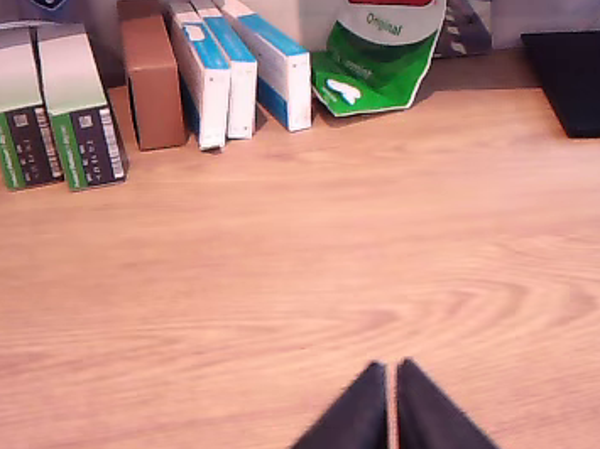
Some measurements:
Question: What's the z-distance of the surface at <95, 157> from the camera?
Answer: 17.5 inches

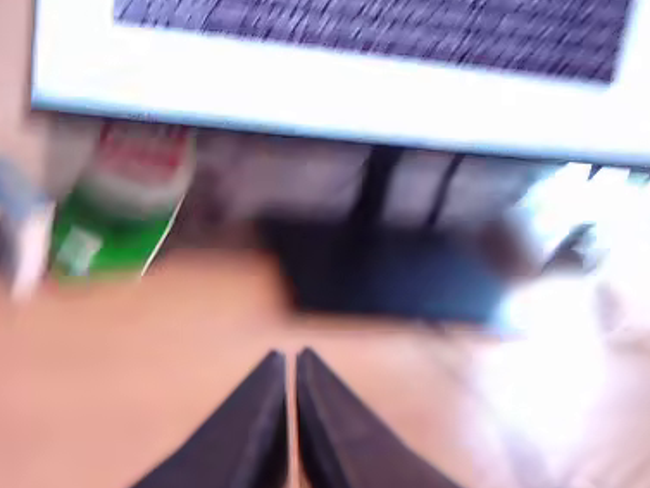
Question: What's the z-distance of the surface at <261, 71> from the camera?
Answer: 19.4 inches

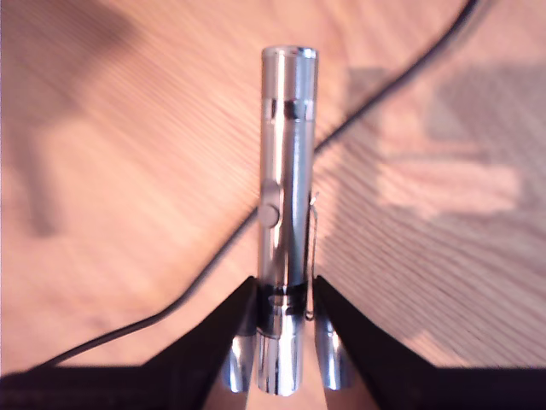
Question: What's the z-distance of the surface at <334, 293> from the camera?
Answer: 4.5 inches

